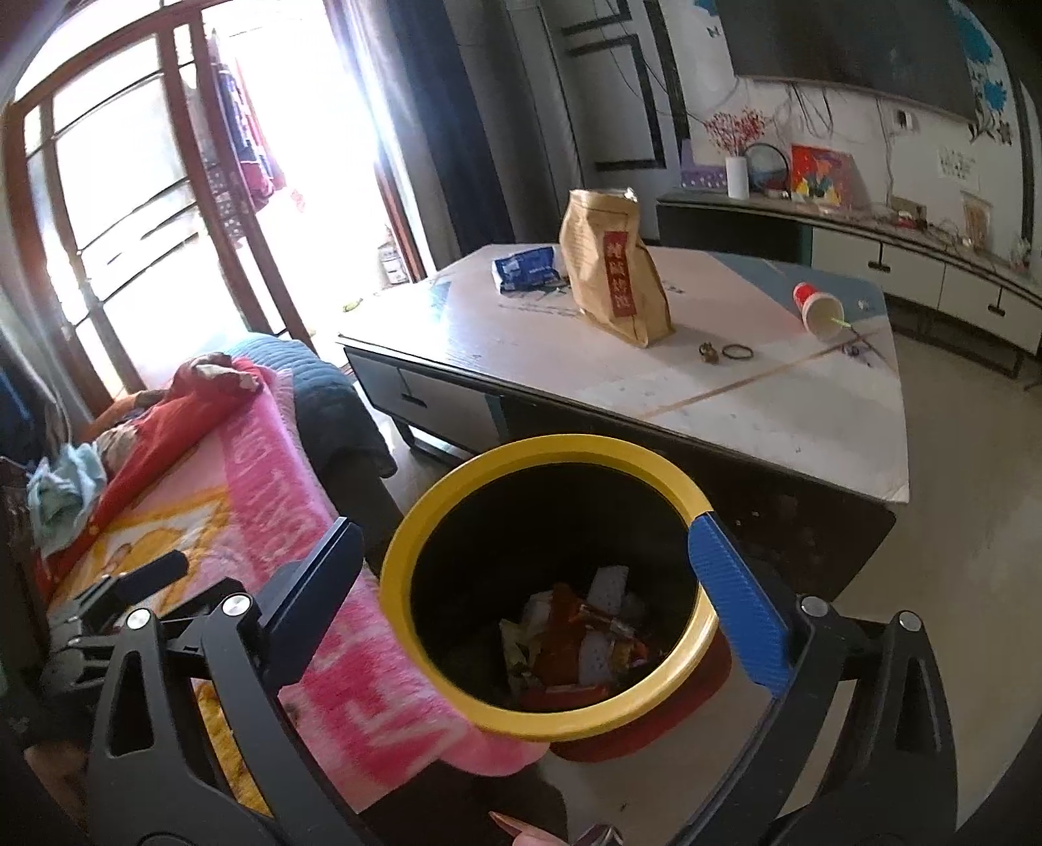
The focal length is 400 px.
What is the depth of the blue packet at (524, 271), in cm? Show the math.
True size ≈ 14.8 cm
Endpoints: (495, 279), (553, 264)
Apparent size = √((553 − 495)² + (279 − 264)²) = 60 px
Distance from the camera = focal length × true size ÷ apparent size = 400 × 14.8 ÷ 60 = 98.7 cm
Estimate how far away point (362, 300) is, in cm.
279.4
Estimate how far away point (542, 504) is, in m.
0.402
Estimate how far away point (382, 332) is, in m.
0.970
